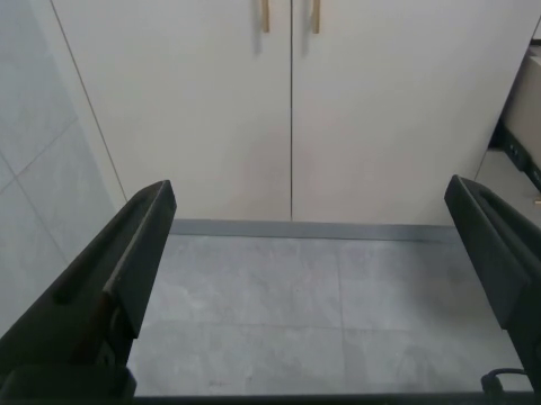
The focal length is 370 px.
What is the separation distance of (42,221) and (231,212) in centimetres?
39.1

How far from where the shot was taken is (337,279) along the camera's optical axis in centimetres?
89.5

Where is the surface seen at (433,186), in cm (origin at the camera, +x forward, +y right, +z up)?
(80.5, 36.4, 3.6)

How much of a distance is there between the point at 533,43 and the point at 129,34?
68.8cm

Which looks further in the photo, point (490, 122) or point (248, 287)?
point (248, 287)

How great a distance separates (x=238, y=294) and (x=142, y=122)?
0.435 meters

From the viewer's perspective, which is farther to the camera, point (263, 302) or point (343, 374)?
point (263, 302)

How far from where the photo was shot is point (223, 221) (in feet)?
3.236

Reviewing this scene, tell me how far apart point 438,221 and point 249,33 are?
61.0 centimetres

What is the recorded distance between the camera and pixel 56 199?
0.682 metres

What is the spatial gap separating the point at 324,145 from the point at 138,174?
0.416m

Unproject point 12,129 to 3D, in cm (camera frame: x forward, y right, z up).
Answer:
(57.9, -39.9, 11.3)

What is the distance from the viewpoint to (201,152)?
782 mm

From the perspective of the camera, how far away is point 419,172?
782 millimetres

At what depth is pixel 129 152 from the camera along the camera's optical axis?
0.787m

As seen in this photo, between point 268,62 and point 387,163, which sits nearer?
point 268,62

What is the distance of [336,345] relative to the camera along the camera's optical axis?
0.752 m

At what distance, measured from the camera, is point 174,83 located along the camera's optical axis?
0.682 meters

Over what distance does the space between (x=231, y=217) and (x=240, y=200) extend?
0.060 meters

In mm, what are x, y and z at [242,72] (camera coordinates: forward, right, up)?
(662, -50, 233)

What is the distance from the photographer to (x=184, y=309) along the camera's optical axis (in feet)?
2.697
